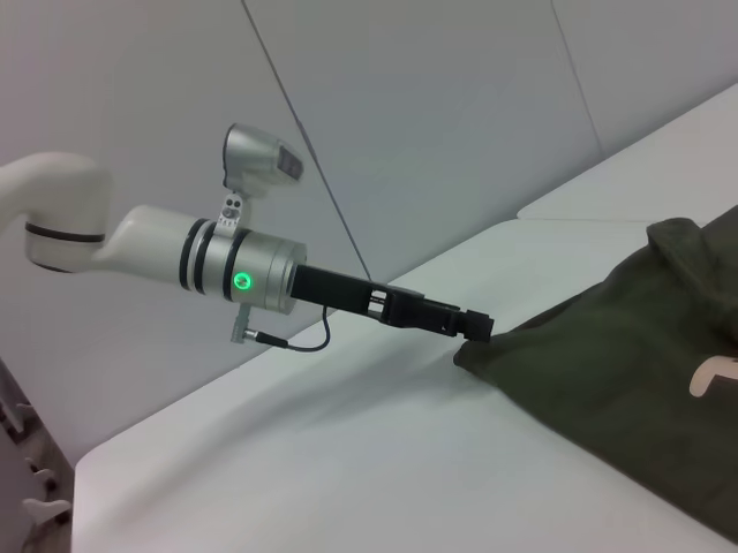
Camera distance of the surface at (x=542, y=219)? Tell me briefly.
=> Roughly 87.1 centimetres from the viewpoint.
What is the depth value of the surface at (x=216, y=55)? Tell me briefly.
=> 78.2 centimetres or so.
Say the depth of the surface at (x=677, y=121). Tell me briefly.
=> Depth: 101.8 centimetres.
Depth estimate for the surface at (x=219, y=402), please. Tell me briefly.
=> That's 75.0 centimetres.
